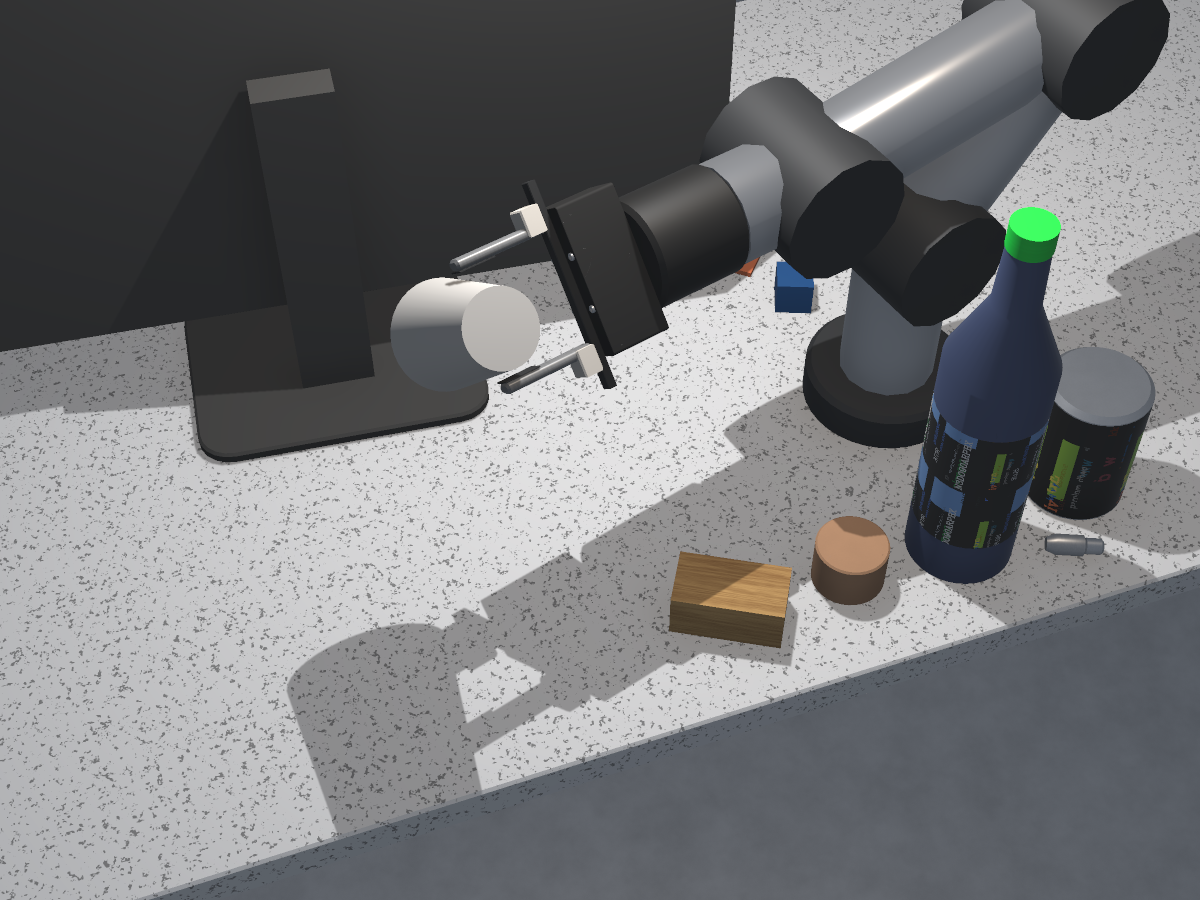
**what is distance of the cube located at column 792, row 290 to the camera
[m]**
The camera is separated from the cube located at column 792, row 290 by 1.41 m.

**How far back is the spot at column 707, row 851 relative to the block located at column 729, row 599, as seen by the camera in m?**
From the viewpoint, the spot at column 707, row 851 is farther than the block located at column 729, row 599 by approximately 0.94 m.

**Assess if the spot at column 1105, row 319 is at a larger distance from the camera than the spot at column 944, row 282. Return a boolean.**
True

